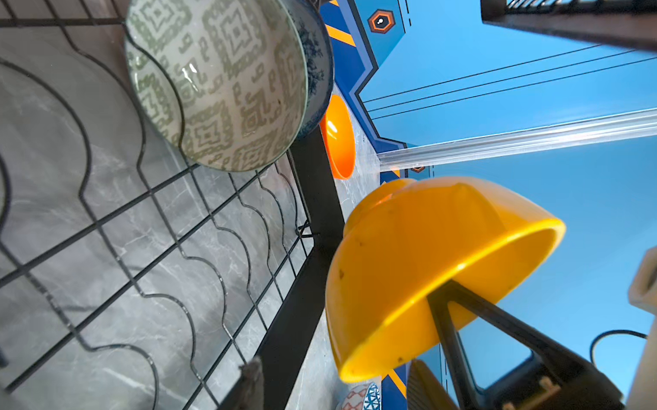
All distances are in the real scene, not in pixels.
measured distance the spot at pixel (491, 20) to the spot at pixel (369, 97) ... 48 centimeters
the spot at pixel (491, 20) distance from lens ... 21 centimeters
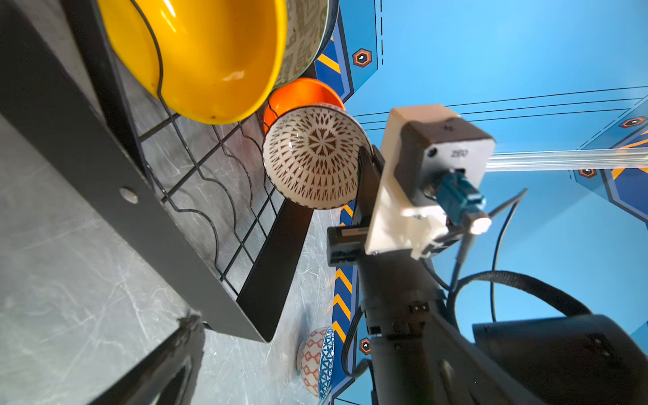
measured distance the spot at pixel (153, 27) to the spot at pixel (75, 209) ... 11 centimeters
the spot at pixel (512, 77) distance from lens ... 53 centimeters
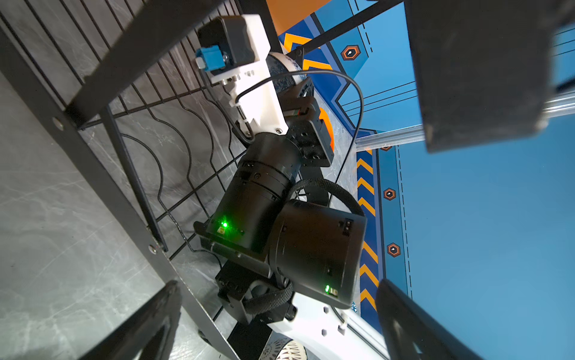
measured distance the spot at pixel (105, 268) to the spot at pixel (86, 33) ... 19 centimeters
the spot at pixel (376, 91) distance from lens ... 62 centimeters
